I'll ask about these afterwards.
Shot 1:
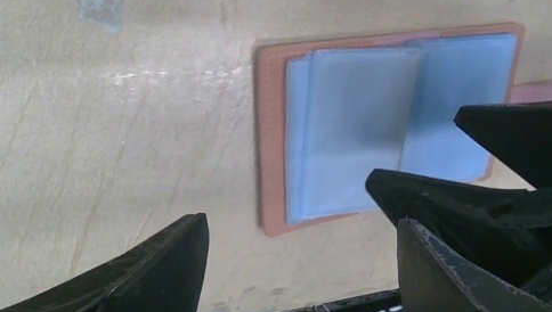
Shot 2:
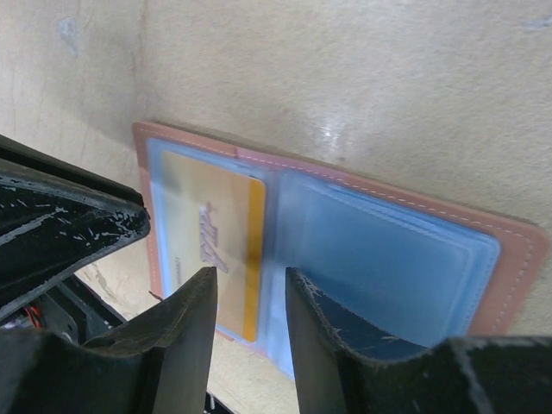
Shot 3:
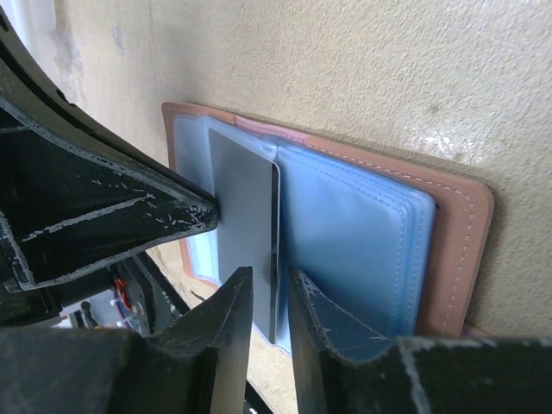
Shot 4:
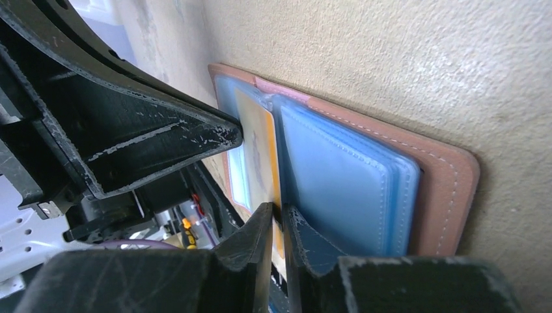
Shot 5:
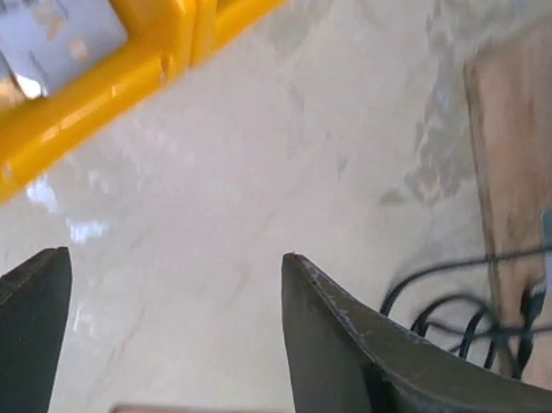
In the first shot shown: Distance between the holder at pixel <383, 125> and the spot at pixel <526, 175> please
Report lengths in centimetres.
7.9 cm
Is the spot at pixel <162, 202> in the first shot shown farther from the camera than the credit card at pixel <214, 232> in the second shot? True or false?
true
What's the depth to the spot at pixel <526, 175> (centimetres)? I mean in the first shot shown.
24.3 cm
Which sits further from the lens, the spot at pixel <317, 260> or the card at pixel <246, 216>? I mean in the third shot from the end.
the card at pixel <246, 216>
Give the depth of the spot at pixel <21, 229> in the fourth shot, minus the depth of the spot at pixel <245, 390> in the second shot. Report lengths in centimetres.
9.3 cm
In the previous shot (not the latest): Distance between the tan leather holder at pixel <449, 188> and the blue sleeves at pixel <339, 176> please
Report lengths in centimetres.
3.5 cm
